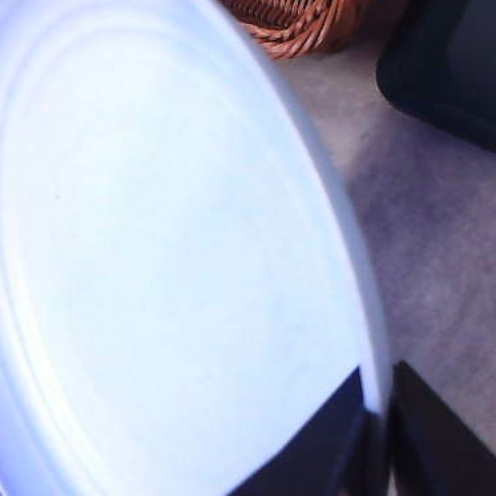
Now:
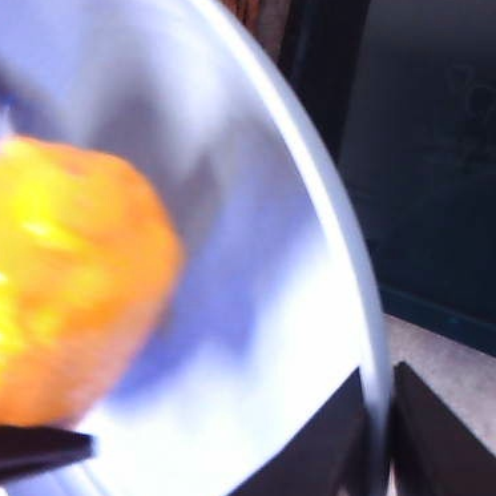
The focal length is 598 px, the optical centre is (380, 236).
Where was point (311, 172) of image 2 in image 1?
moved
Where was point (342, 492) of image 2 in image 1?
on the gripper
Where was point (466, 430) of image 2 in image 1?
on the gripper
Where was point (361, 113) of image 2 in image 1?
out of view
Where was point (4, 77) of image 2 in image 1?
out of view
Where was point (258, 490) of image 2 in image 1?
on the gripper
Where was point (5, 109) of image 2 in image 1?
out of view
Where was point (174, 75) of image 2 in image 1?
out of view
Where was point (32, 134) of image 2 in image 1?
out of view
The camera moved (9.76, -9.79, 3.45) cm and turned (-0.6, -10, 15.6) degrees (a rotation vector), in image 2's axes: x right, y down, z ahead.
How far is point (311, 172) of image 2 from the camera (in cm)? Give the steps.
Same point in image 1: it moved, so can't triangulate
Estimated depth: about 8.8 cm
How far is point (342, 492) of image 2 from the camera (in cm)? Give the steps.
Same point in image 1: it moves with the camera, so can't triangulate
Estimated depth: about 7.9 cm
